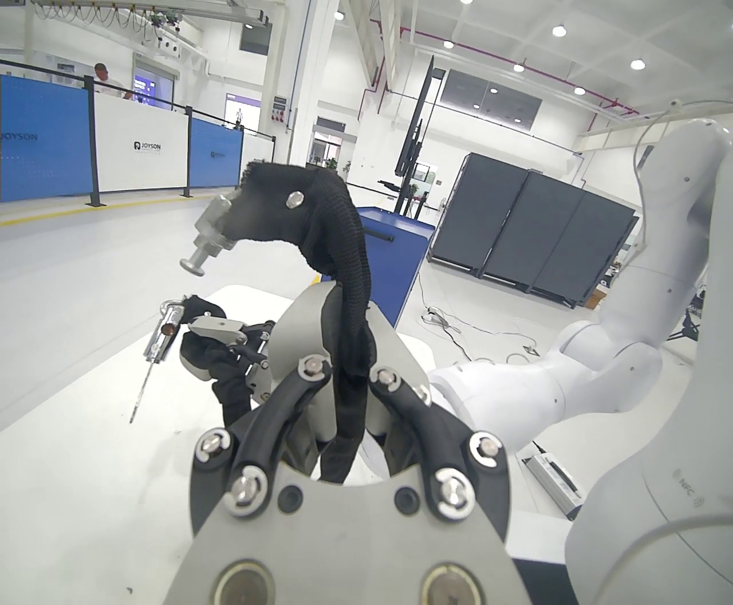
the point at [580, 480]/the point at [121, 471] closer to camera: the point at [121, 471]
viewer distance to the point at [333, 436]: 0.10 m
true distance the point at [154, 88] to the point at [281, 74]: 2.44 m
